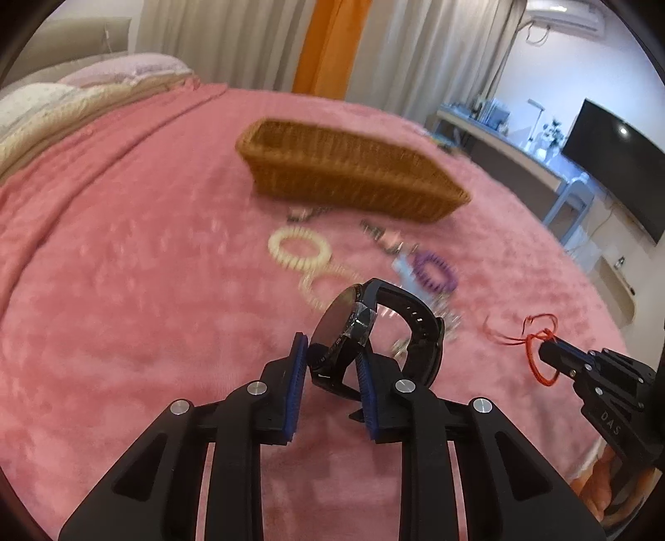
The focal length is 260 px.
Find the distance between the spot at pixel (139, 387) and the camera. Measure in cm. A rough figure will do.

About 11 centimetres.

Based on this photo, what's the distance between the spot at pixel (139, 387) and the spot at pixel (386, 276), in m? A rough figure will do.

0.21 metres or so.

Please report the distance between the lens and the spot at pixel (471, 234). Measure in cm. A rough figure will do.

Depth: 34 centimetres.

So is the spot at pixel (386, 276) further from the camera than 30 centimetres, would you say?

Nope.

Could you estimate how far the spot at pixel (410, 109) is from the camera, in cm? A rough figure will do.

179 centimetres or so.

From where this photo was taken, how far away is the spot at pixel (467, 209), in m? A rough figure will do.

Around 0.42 metres.

